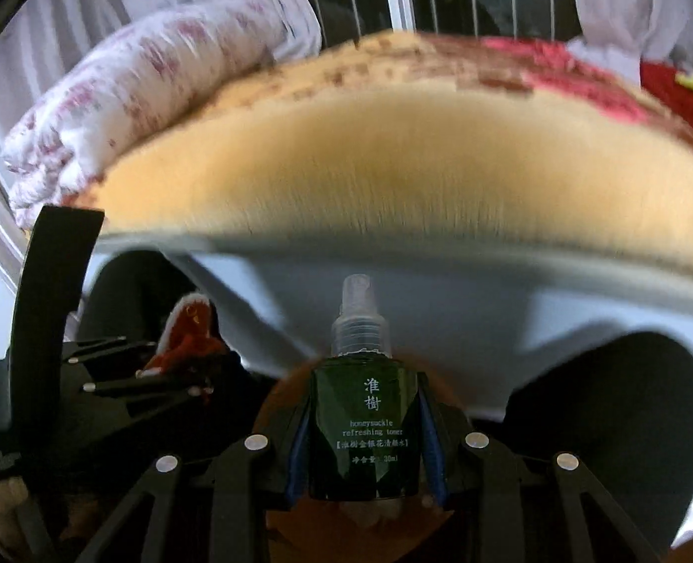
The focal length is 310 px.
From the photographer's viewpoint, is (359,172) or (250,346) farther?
(250,346)

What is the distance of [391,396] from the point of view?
91 millimetres

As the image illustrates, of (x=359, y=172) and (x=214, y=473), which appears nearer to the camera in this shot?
(x=214, y=473)

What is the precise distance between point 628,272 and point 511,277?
0.266ft

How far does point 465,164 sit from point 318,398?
12.6 cm

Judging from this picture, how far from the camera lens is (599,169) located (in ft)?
0.369

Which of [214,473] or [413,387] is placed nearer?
[214,473]

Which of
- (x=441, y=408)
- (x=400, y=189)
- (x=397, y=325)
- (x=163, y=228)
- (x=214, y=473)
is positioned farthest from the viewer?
(x=397, y=325)

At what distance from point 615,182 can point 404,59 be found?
0.436 meters

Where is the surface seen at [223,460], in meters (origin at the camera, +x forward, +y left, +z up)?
(0.064, 0.033, -0.045)

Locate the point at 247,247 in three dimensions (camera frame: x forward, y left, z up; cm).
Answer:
(22.8, 7.6, 2.7)

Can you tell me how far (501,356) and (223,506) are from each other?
11.41 inches

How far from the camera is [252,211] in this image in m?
0.192

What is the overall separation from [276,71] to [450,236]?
0.610m

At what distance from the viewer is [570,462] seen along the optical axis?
0.175 ft

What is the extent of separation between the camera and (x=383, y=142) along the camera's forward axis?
0.153m

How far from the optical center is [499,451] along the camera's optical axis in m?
0.064

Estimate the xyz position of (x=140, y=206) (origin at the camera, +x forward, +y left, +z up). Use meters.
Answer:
(0.229, 0.189, 0.073)

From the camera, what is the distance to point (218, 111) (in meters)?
0.398

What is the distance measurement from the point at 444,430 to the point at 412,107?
17.1 centimetres

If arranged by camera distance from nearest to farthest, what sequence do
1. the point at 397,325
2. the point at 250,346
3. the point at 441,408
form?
the point at 441,408 < the point at 397,325 < the point at 250,346

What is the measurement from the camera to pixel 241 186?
18.8 centimetres

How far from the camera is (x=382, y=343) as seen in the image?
11.2cm
